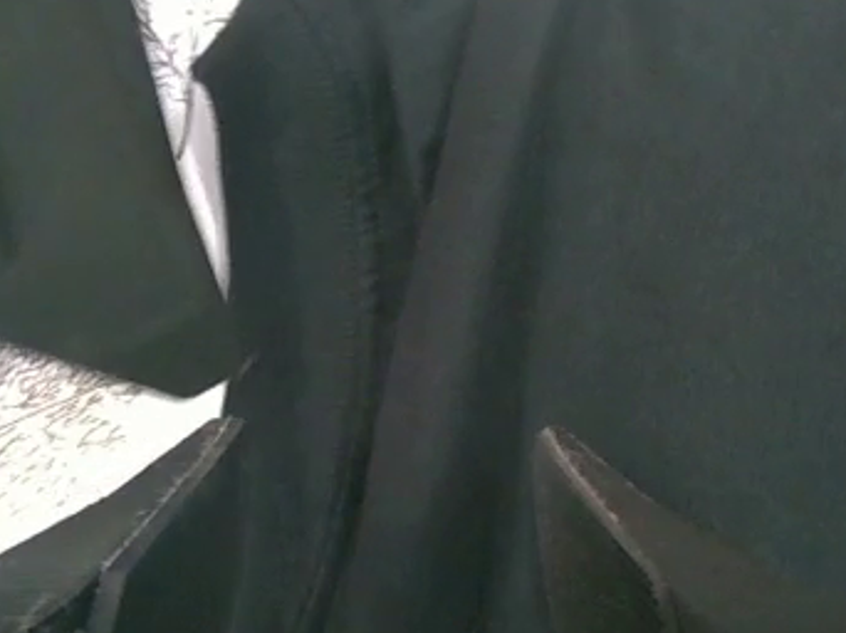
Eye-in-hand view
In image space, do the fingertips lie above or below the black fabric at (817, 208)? The fingertips appear below the black fabric at (817, 208) in the photo.
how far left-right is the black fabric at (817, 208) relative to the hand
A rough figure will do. 8cm right, approximately.
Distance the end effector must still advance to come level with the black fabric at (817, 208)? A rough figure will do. 5cm along the approach axis.
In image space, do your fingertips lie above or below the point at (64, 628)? The fingertips appear above the point at (64, 628) in the image.
